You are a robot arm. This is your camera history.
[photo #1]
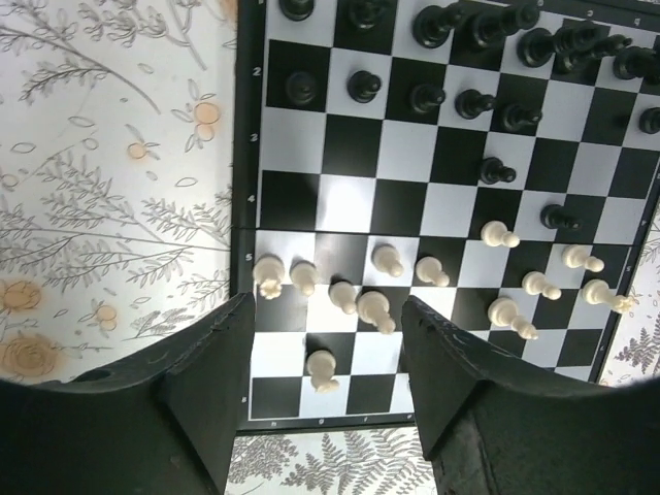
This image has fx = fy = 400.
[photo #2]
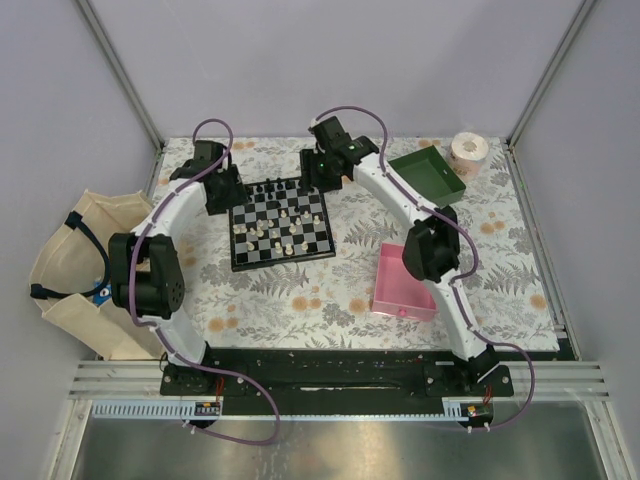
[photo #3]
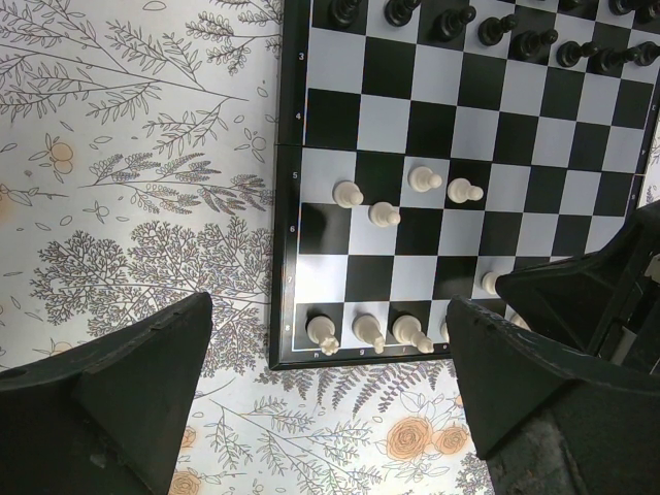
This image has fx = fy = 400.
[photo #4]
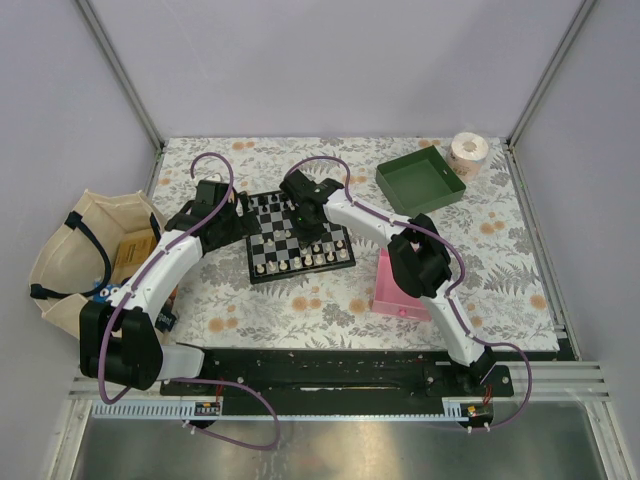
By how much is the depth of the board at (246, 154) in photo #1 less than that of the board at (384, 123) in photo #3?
1.3 in.
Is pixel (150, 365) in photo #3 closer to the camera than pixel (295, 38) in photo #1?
Yes.
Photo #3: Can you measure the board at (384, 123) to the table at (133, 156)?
About 5.8 in.
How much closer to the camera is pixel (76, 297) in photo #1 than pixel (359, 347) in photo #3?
1.6 in.
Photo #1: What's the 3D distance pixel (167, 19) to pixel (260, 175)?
About 3.5 in.
